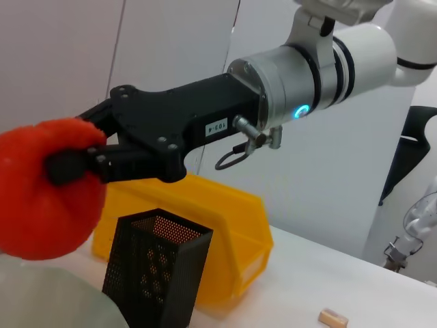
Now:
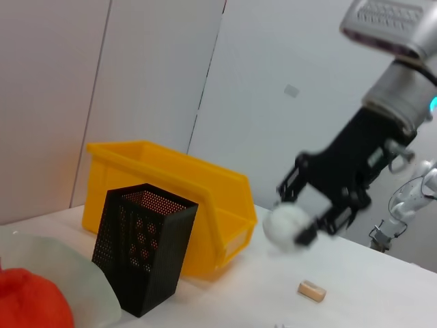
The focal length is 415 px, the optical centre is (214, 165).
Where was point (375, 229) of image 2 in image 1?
[390, 247]
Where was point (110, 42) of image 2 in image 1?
[120, 63]
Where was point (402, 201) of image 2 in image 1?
[417, 218]
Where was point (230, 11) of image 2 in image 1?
[239, 30]
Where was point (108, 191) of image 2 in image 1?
[119, 218]
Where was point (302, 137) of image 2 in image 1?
[315, 155]
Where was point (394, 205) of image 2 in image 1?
[409, 221]
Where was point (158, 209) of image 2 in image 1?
[170, 235]
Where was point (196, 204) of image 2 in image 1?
[211, 230]
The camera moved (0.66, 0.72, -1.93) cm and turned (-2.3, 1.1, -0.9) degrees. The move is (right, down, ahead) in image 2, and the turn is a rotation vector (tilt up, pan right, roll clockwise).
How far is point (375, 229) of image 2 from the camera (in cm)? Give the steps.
Same point in image 1: (390, 247)
Lens distortion: small
With the camera's turn undone = (390, 247) rotated by (2.3, -1.1, 0.9) degrees = (378, 232)
Disparity in x = 378 - 375 = 3 px, too small to triangulate
Depth ~ 202.6 cm
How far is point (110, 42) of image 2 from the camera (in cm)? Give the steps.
Same point in image 1: (120, 63)
Lens distortion: small
With the camera's turn undone = (120, 63) rotated by (2.3, -1.1, 0.9) degrees = (112, 43)
Disparity in x = 112 - 110 = 2 px, too small to triangulate
Depth ~ 60.3 cm
